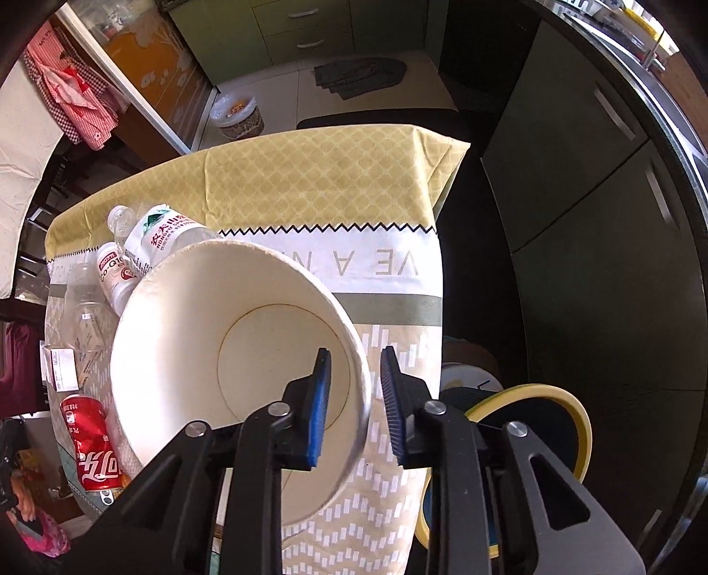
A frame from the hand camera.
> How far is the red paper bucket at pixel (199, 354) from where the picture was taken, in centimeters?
14.5 cm
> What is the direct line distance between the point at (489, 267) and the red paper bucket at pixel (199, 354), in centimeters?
90.2 cm
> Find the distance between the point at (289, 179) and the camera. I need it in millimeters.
205 mm
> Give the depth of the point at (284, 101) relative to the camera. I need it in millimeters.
1163 mm
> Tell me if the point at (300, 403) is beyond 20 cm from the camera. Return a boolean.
False
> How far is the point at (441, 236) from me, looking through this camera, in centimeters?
88.9 cm
